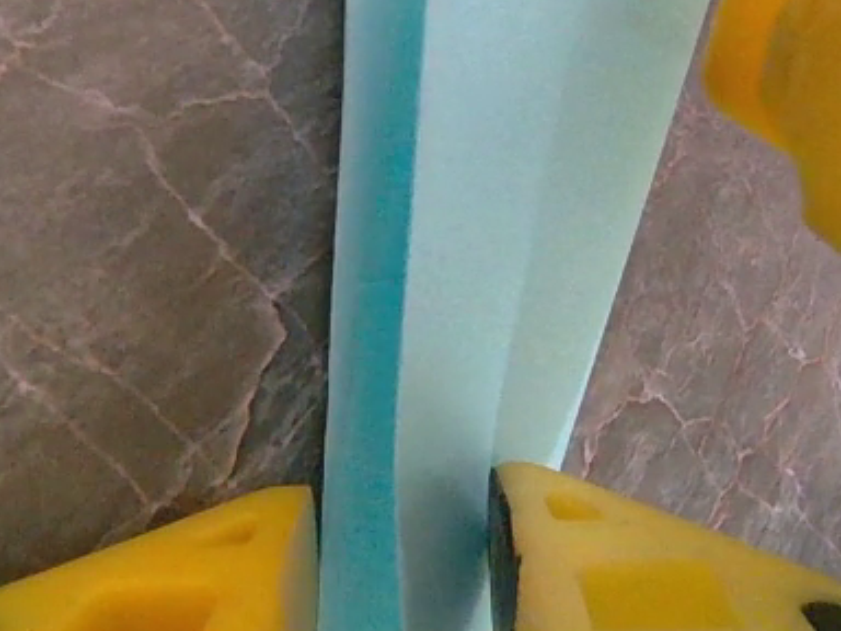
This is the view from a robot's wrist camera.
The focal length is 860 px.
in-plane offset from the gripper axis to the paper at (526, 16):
1.3 centimetres to the right; 4.6 centimetres up
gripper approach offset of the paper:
3.2 centimetres
